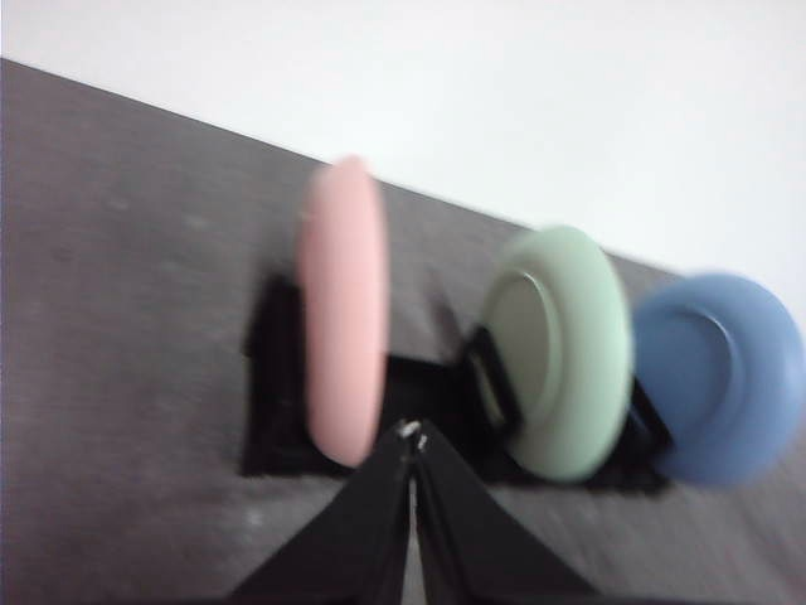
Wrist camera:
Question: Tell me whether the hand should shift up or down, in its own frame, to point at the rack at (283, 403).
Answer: down

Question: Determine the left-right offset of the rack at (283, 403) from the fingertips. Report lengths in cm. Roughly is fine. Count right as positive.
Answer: -8

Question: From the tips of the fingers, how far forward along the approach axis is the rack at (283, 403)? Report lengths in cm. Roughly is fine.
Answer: 19

